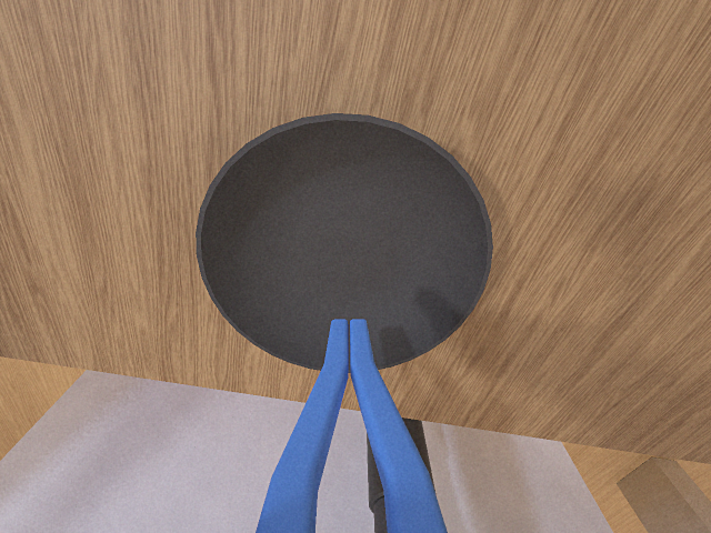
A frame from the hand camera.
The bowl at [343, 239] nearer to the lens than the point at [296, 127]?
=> no
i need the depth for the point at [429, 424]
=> 70.3 centimetres
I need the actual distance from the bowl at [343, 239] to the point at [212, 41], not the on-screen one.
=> 13.5 centimetres
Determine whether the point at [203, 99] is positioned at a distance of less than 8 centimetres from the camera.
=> no
